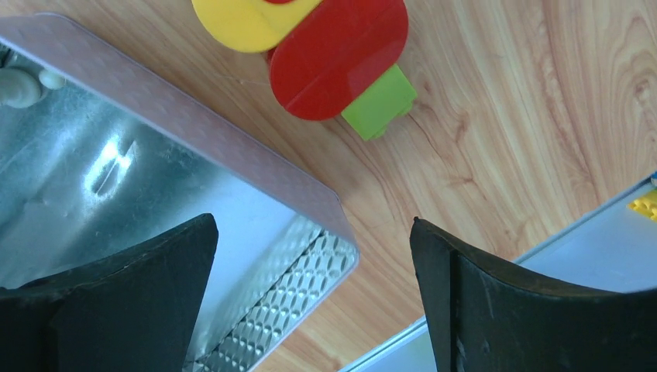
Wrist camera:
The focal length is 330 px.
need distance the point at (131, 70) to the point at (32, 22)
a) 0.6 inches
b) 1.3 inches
b

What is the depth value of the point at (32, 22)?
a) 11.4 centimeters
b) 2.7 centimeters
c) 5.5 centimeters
a

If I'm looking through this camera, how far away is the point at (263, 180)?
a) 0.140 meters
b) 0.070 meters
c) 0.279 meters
a

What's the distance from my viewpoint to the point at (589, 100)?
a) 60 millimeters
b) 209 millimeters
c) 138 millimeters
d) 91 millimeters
b

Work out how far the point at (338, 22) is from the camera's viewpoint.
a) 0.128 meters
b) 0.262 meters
a

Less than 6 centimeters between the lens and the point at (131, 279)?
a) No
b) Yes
a

